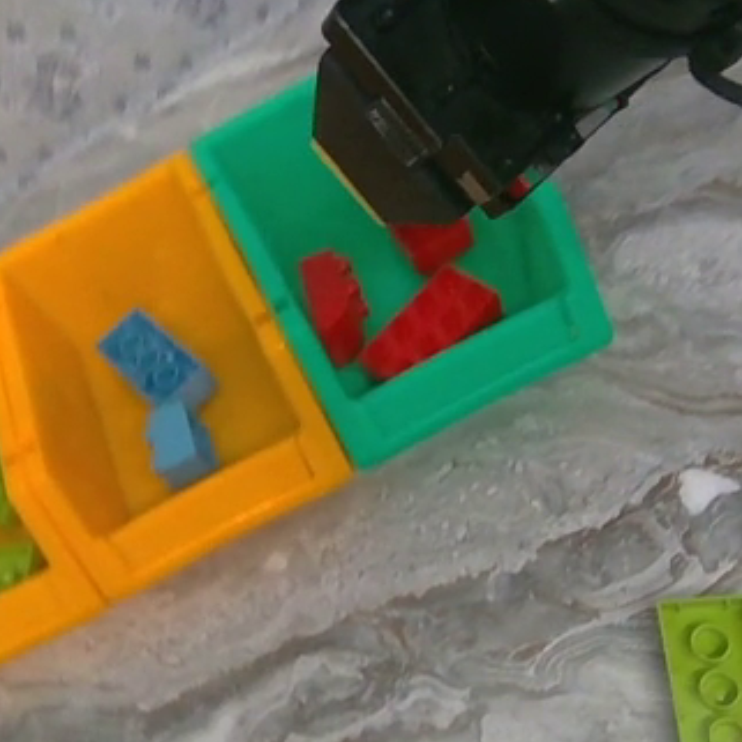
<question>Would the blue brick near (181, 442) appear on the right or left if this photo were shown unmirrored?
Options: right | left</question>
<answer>left</answer>
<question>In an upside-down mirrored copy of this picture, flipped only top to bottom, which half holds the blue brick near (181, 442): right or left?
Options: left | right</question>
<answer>left</answer>
